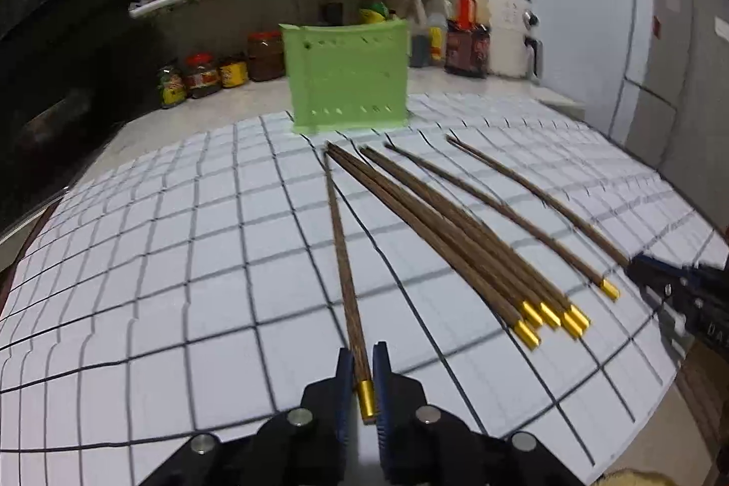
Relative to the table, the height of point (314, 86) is 56mm.
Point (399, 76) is 62mm above the table.
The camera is 126mm above the table.
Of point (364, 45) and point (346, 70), point (346, 70) is lower.
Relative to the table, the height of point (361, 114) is 17mm.
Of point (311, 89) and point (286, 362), point (286, 362) is lower.
